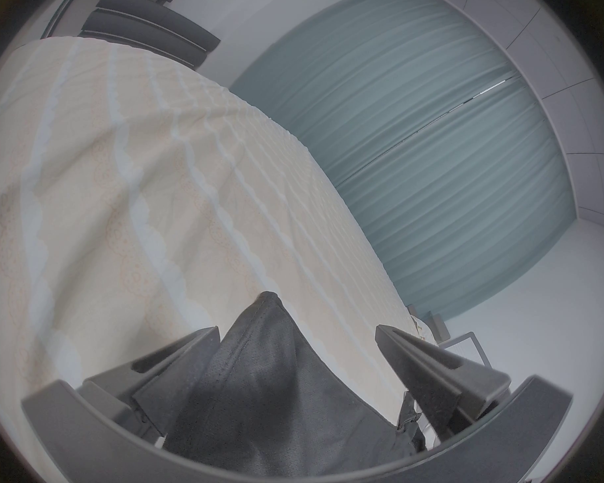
Q: If I'm looking through this camera, how far away is the spot at pixel (356, 217)?
A: 140.5 cm
Q: If I'm looking through this camera, how far away is the spot at pixel (416, 163)?
A: 112.9 cm
Q: If I'm looking through this camera, how far away is the spot at pixel (353, 279)?
A: 38.4 cm
Q: If I'm looking through this camera, how far away is the spot at pixel (392, 150)?
A: 116.2 cm
Q: If I'm looking through this camera, how far away is the spot at pixel (305, 280)?
A: 21.3 cm
Q: If I'm looking through this camera, how far away is the spot at pixel (202, 112)?
A: 20.6 cm
Q: So how far away from us is the spot at pixel (359, 315) in this picture?
A: 30.2 cm
